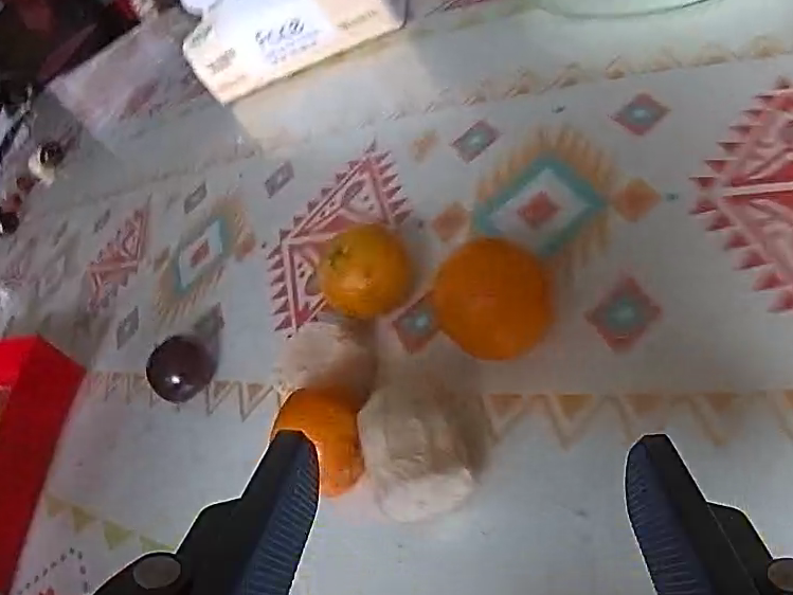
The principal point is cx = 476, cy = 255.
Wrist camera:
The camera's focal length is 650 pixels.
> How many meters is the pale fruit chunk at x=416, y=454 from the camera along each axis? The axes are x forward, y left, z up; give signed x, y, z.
(0.160, 0.013, -0.045)
